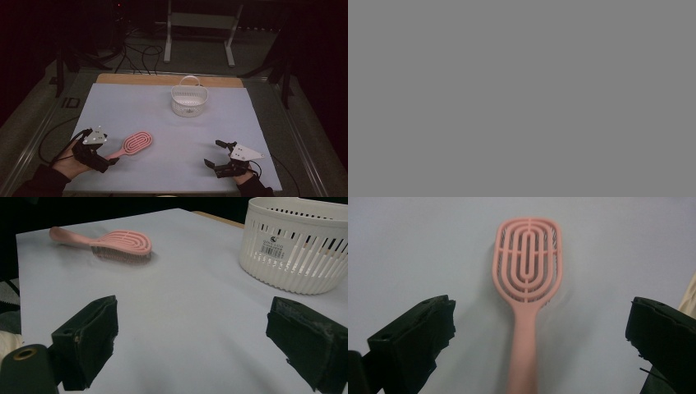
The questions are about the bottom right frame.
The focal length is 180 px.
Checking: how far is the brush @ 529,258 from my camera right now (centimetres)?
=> It's 19.5 centimetres away.
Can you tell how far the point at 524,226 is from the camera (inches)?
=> It's about 8.3 inches away.
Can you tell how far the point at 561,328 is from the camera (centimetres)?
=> Its depth is about 19.5 centimetres.
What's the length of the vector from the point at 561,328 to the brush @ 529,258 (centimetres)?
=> Best guess: 8.4 centimetres.
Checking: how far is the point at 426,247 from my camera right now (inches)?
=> Somewhere near 9.7 inches.
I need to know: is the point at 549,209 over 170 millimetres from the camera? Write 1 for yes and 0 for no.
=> 1
